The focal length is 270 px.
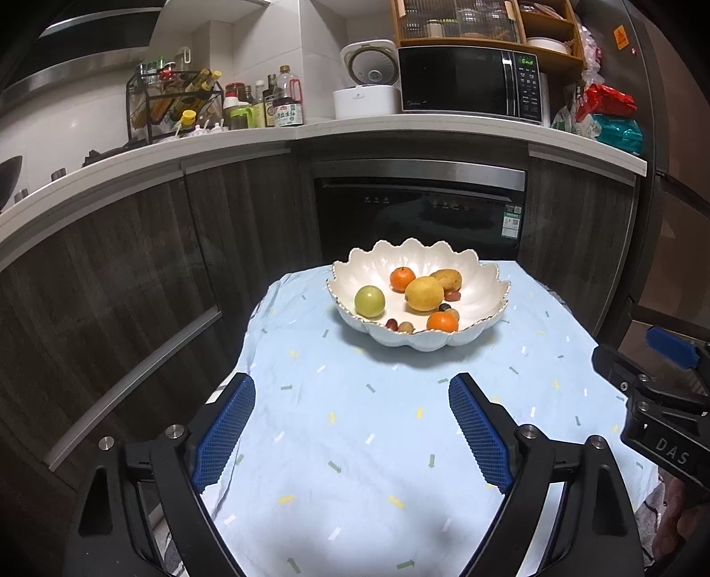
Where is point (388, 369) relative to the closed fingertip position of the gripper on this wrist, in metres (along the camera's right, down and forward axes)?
(0.048, 0.052, 0.210)

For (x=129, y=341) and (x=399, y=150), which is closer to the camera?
(x=129, y=341)

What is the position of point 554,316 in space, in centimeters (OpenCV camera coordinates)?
(35.7, 2.6, 38.4)

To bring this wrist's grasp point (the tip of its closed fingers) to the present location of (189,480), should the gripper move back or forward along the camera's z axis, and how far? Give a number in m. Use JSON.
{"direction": "back", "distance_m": 0.080}

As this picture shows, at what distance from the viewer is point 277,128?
59.3 cm

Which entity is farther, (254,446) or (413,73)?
(413,73)

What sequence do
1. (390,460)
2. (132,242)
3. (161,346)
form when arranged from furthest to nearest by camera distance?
1. (161,346)
2. (132,242)
3. (390,460)

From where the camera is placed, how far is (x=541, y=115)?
19.90 inches

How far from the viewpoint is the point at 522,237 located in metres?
0.574

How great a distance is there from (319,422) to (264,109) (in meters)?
0.989

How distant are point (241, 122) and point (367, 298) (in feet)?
2.575

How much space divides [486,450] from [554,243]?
26.99 inches

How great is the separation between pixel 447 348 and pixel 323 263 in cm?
62.3

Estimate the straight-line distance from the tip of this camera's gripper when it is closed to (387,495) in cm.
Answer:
15.7

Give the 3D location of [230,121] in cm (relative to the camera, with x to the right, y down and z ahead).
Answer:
(-41.5, -61.6, 71.6)

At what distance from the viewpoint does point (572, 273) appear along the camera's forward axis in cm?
54.1

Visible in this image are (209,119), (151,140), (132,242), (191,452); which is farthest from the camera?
(209,119)

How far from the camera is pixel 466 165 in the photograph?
0.552 metres

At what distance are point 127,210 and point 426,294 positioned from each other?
1.763ft

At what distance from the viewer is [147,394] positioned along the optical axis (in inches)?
17.11

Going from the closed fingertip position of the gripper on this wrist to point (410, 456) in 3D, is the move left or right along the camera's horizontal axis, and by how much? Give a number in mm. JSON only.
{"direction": "right", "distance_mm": 57}

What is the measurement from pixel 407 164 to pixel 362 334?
0.468 metres

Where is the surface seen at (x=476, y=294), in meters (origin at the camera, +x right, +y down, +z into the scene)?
(0.216, -0.013, 0.437)

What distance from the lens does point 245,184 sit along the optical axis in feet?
1.928

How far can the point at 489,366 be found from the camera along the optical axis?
323mm

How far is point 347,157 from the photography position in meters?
0.676

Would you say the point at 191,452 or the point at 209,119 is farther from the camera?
the point at 209,119
